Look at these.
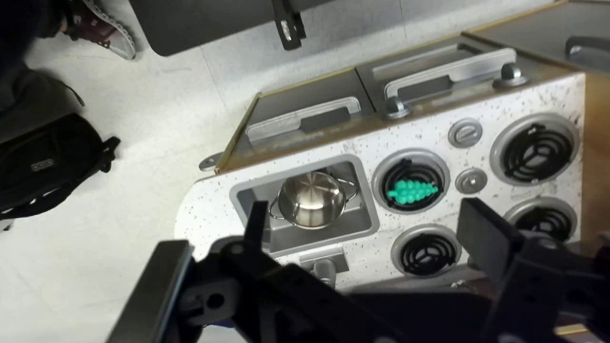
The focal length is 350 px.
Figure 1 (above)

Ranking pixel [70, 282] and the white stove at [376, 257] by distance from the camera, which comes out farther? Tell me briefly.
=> Pixel [70, 282].
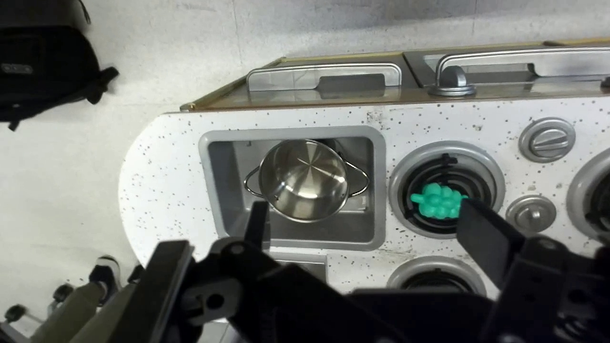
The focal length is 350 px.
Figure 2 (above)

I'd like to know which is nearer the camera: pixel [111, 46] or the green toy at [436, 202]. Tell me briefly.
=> the green toy at [436, 202]
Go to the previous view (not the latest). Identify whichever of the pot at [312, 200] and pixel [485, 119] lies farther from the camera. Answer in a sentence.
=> The pot at [312, 200] lies farther out.
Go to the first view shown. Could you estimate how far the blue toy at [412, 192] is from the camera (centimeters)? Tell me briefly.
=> Depth: 61 cm.
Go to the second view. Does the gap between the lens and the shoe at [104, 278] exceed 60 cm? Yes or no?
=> Yes.
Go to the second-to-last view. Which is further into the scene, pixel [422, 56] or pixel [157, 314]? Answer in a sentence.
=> That would be pixel [422, 56].
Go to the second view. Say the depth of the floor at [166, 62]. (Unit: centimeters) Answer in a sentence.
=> Its depth is about 110 cm.
